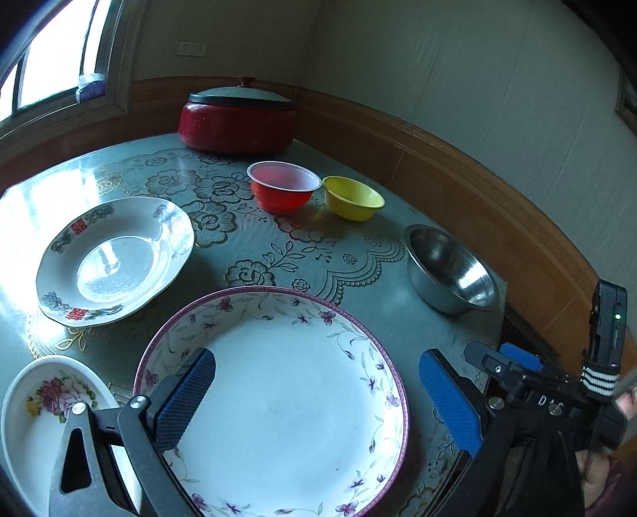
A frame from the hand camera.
Seen from the camera, the large purple-rimmed floral plate seen at (278, 394) lies at a depth of 7in.
The photo places pixel (450, 351) at a depth of 10in.
In this image, the depth of pixel (418, 293) is roughly 12in.
The depth of pixel (367, 85) is 42in.
